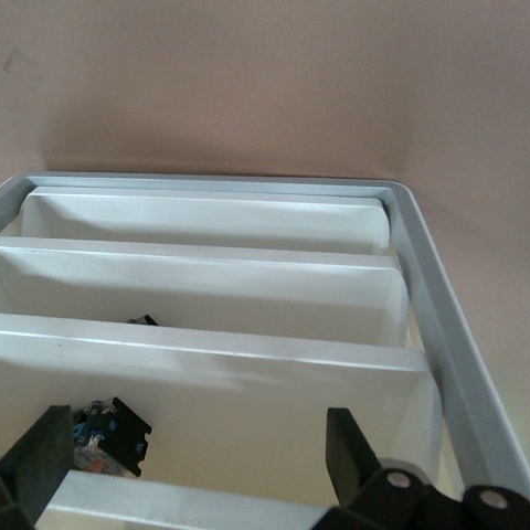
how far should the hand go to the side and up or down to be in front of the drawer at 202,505 0.2 centimeters right, 1.9 centimeters down
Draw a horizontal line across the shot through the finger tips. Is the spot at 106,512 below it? yes
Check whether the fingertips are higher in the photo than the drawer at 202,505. yes
